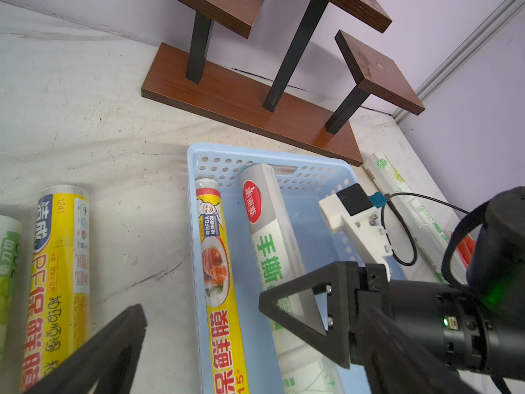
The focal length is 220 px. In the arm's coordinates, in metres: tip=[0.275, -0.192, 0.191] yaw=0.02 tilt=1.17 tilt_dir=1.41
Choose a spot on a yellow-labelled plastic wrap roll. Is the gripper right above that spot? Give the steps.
Yellow-labelled plastic wrap roll: at (59, 308)
Where the gripper would land: (205, 346)
Offset right in the picture ≈ -0.112 m
Offset up in the picture ≈ 0.023 m
Picture right, in the arm's axes = (cos(yaw), sin(yaw)) = (cos(0.02), sin(0.02)) = (1.000, 0.020)
Picture up, in the arm's axes = (-sin(yaw), cos(yaw)) = (-0.020, 1.000)
Move = offset right × picture right + offset up × picture up = -0.112 × (1.000, 0.020) + 0.023 × (-0.020, 1.000) = (-0.112, 0.021) m
Target = tip + move = (0.275, -0.192) + (-0.112, 0.021) = (0.163, -0.171) m
Distance to move = √((-0.112)² + 0.021²) = 0.114 m
Lined up (within 0.02 m)? 0.114 ≥ 0.02, so no
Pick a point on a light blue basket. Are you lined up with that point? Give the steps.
Light blue basket: at (315, 177)
Where the gripper would land: (205, 346)
Offset right in the picture ≈ 0.149 m
Offset up in the picture ≈ 0.220 m
Picture right, in the arm's axes = (cos(yaw), sin(yaw)) = (cos(0.02), sin(0.02)) = (1.000, 0.020)
Picture up, in the arm's axes = (-sin(yaw), cos(yaw)) = (-0.020, 1.000)
Move = offset right × picture right + offset up × picture up = 0.149 × (1.000, 0.020) + 0.220 × (-0.020, 1.000) = (0.145, 0.223) m
Target = tip + move = (0.275, -0.192) + (0.145, 0.223) = (0.420, 0.031) m
Distance to move = √(0.145² + 0.223²) = 0.266 m
Lined up (within 0.02 m)? 0.266 ≥ 0.02, so no
